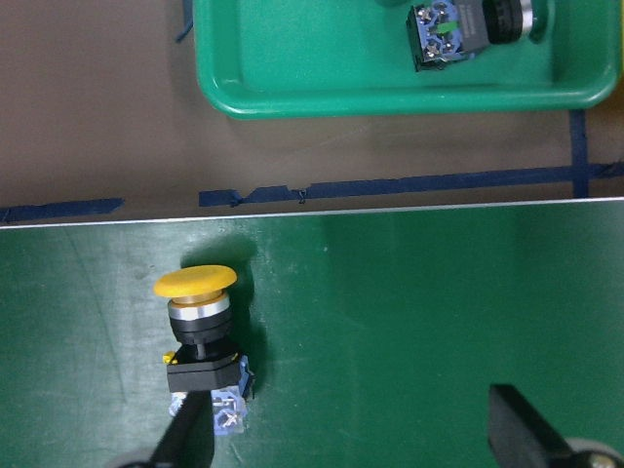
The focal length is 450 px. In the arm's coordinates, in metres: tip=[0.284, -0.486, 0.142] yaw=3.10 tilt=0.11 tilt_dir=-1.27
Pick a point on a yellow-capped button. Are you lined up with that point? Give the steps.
Yellow-capped button: at (189, 285)
Where the gripper would land: (342, 343)
Gap right in the picture ≈ -0.072 m
Gap up in the picture ≈ 0.035 m
Picture right, in the arm's axes = (cos(yaw), sin(yaw)) = (cos(3.10), sin(3.10)) = (-0.999, 0.042)
Picture up, in the arm's axes = (-sin(yaw), cos(yaw)) = (-0.042, -0.999)
Move = gap right × picture right + gap up × picture up = -0.072 × (-0.999, 0.042) + 0.035 × (-0.042, -0.999) = (0.070, -0.038) m
New position = tip + move = (0.284, -0.486) + (0.070, -0.038) = (0.354, -0.524) m
Length of the move = √(0.070² + (-0.038)²) = 0.080 m
Lined up (within 0.02 m)? 0.080 ≥ 0.02, so no
